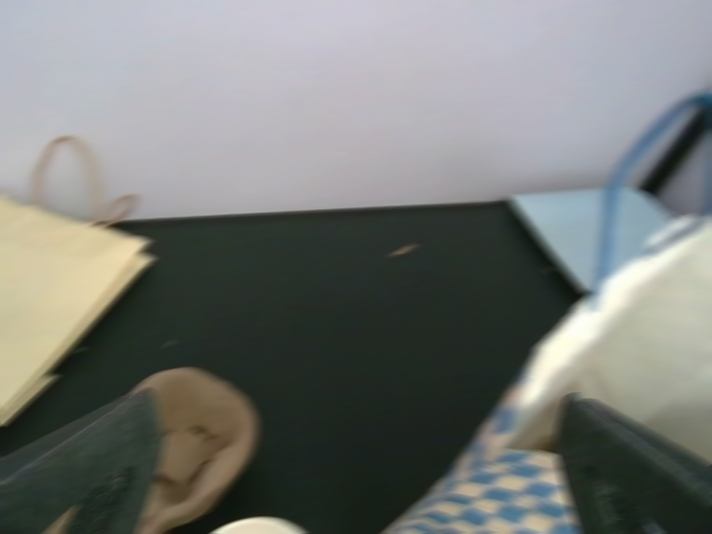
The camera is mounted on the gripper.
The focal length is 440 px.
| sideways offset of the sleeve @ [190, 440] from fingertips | 14.5 centimeters left |
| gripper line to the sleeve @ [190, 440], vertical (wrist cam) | 21.8 centimeters down |
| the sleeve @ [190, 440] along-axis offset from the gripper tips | 19.5 centimeters |
